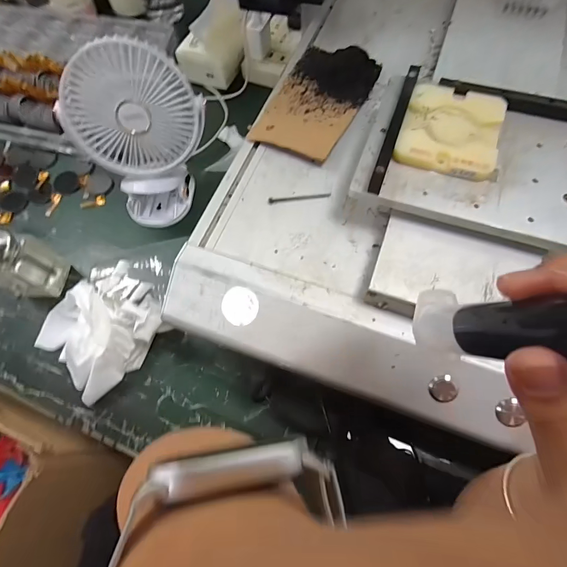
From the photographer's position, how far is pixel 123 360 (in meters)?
0.39

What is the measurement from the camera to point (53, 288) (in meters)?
0.45

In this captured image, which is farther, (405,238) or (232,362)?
(232,362)

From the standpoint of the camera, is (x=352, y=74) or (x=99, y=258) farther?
(x=99, y=258)

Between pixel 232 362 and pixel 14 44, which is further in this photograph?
pixel 14 44

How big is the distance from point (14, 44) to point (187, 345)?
725 mm

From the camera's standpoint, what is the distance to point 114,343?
383 mm

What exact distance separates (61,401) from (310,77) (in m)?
0.48

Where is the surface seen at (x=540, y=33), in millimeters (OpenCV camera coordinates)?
(289, -281, 381)

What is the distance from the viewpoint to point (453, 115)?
0.30 metres

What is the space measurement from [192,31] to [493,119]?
0.51 meters

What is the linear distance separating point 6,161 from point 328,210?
22.75 inches

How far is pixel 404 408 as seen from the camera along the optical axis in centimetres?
26.2

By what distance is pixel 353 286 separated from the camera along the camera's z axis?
0.29 m

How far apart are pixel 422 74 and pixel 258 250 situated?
11.89 inches

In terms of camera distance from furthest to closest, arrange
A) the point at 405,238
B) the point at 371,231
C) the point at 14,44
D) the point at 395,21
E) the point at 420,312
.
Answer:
1. the point at 14,44
2. the point at 395,21
3. the point at 371,231
4. the point at 405,238
5. the point at 420,312

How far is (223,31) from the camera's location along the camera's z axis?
559 millimetres

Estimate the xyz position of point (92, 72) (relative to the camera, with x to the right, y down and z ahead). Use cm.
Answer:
(-20.7, -23.0, 36.9)

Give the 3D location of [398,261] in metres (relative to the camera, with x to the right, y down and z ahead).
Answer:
(0.092, -0.017, 0.271)

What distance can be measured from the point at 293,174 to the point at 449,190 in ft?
0.47

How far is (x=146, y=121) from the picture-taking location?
0.41 meters

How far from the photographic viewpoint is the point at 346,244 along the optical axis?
305 millimetres

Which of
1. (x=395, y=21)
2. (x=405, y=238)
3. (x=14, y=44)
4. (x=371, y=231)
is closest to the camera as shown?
(x=405, y=238)
